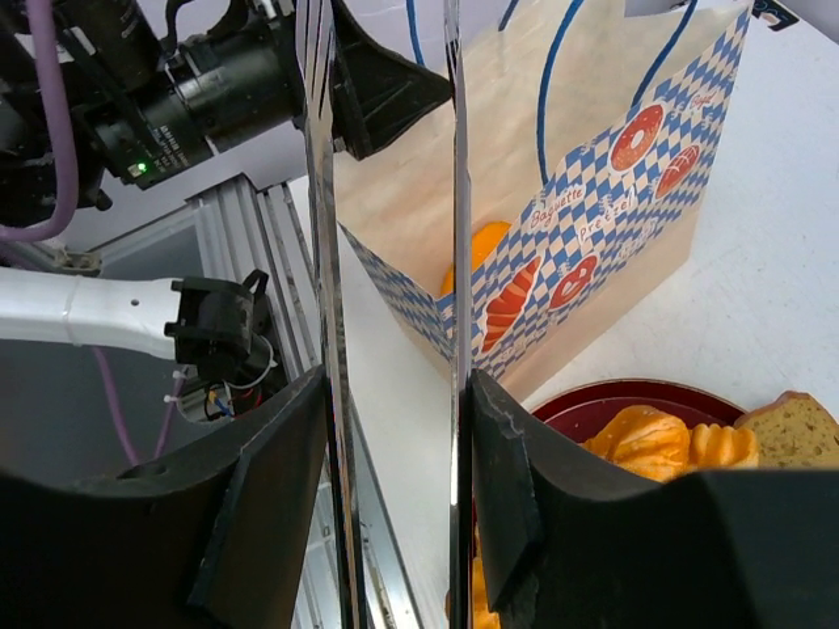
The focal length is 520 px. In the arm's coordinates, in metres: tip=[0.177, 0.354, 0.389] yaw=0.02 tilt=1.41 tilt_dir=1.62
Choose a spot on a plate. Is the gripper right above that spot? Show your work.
Plate: at (581, 412)
Going straight down, the gripper lands at: (503, 539)
Offset right in the picture ~ 0.083 m
Offset up in the picture ~ 0.109 m
Picture right, in the arm's axes = (cos(yaw), sin(yaw)) = (cos(0.02), sin(0.02)) = (1.000, 0.020)
Picture up, in the arm's axes = (-sin(yaw), cos(yaw)) = (-0.020, 1.000)
Move = offset right * picture right + offset up * picture up = 0.083 * (1.000, 0.020) + 0.109 * (-0.020, 1.000) = (0.081, 0.111) m
Target = tip + move = (0.177, 0.354) + (0.081, 0.111) = (0.258, 0.465) m
Length of the move = sqrt(0.081**2 + 0.111**2) = 0.137 m
Lined up (within 0.02 m)? 0.137 >= 0.02, so no
